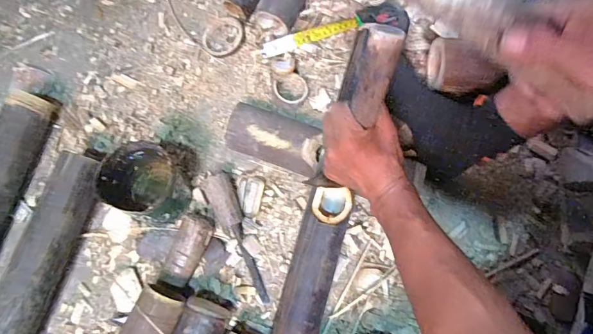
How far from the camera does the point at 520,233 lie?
23.28 inches

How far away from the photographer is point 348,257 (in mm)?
595

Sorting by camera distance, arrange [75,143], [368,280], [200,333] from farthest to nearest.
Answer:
[75,143]
[368,280]
[200,333]

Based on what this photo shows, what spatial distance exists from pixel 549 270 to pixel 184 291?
54.7cm

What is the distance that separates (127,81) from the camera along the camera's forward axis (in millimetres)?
658

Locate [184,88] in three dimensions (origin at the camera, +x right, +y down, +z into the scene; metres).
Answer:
(-0.192, -0.134, 0.659)

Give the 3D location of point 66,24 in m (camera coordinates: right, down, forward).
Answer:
(-0.412, -0.256, 0.687)

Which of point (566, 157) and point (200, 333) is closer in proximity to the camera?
point (200, 333)

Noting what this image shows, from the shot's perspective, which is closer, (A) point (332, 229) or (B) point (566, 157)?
(A) point (332, 229)

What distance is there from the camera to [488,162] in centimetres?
61.6

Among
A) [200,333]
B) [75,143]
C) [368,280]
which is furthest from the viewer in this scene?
[75,143]

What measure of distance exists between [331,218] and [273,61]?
0.976 ft

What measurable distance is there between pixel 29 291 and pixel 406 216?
1.665ft

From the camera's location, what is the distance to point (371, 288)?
0.575 meters

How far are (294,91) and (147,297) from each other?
0.389m

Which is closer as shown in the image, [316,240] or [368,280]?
[316,240]

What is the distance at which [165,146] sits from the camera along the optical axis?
2.068ft

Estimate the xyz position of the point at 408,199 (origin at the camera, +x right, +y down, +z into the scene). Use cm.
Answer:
(12.2, 3.5, 41.8)

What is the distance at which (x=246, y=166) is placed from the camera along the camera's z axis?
63.1 centimetres

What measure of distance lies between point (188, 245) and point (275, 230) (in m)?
0.133

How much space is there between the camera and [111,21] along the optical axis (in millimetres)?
690

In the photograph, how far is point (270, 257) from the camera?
0.594 m

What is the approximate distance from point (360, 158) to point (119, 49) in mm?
494
